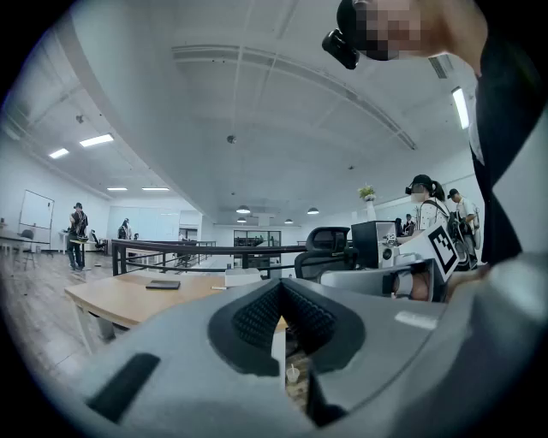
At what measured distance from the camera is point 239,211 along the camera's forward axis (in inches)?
190.95

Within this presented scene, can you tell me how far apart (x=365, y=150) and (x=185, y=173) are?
16.140ft

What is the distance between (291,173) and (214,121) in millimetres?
2989

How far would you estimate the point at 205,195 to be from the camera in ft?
14.373

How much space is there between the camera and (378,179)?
4.333 m

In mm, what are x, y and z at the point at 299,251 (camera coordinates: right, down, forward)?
(248, 425, 1502)

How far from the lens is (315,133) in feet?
9.379

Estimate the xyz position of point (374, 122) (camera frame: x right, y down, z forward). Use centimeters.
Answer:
(229.5, -222.8, 225.7)

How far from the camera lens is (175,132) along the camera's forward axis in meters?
1.725

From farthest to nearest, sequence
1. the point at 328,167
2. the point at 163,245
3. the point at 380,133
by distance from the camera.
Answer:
the point at 328,167, the point at 380,133, the point at 163,245

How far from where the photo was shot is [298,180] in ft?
16.633

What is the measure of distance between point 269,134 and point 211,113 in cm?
141.7

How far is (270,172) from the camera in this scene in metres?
4.490

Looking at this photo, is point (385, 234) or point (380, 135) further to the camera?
point (380, 135)

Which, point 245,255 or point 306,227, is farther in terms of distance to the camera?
point 306,227

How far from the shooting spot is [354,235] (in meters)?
1.385

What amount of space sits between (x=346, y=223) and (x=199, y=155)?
21.121 ft

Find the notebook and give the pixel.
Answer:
(163, 285)
